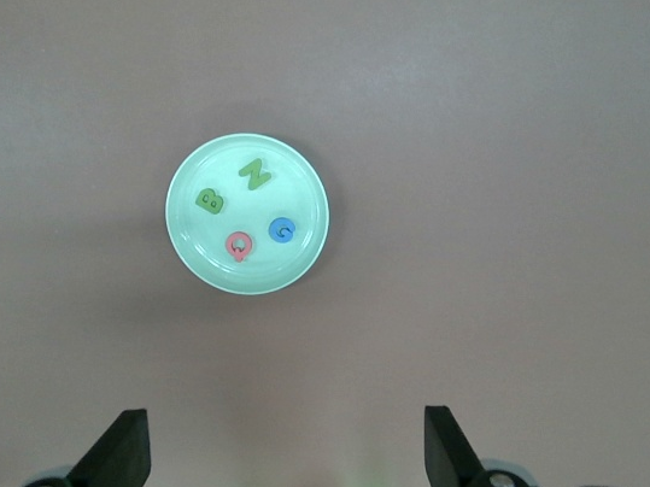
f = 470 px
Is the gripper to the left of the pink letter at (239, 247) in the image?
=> No
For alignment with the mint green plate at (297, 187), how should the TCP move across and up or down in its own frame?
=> 0.4 in to the left; 3.3 in up
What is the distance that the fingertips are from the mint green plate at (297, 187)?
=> 17.1 in
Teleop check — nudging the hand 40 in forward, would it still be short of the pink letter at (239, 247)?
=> No
